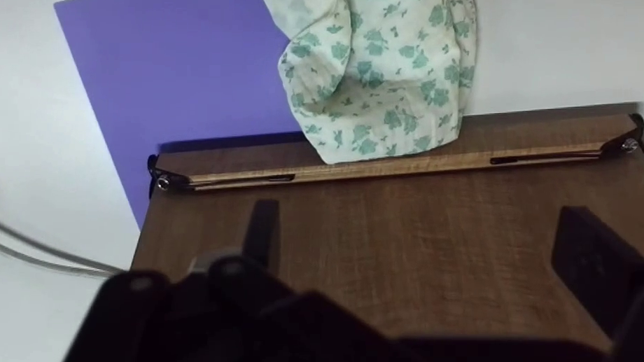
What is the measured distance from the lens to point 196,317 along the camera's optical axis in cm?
11.2

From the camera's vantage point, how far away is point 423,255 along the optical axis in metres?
0.361

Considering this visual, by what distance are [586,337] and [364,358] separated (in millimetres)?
280

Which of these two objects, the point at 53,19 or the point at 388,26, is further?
the point at 53,19

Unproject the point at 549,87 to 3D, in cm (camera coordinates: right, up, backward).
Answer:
(18.6, 7.7, -41.9)

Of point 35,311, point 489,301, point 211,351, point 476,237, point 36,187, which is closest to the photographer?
point 211,351

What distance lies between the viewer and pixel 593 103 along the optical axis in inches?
16.66

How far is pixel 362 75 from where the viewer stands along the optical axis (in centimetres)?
41.0

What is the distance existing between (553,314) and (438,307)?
6.9cm

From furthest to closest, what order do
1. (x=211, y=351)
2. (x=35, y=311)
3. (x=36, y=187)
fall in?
(x=35, y=311) > (x=36, y=187) > (x=211, y=351)

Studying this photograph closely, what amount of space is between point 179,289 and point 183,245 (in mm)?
284

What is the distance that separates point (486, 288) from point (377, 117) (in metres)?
0.139

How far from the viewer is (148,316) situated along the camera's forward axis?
9.8 cm

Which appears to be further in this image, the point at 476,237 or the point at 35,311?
the point at 35,311

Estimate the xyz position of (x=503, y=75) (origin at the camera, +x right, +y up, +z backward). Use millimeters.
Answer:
(148, 86, -415)

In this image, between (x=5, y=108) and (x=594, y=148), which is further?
(x=5, y=108)

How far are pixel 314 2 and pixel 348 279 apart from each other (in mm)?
198

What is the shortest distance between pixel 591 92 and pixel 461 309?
0.223m

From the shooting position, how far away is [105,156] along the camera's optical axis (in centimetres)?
46.1

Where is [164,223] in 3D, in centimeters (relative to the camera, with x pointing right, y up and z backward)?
(-12.4, -3.3, -40.6)

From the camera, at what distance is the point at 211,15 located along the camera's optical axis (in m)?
0.403

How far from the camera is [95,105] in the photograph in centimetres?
44.0

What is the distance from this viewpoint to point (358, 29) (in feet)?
1.238
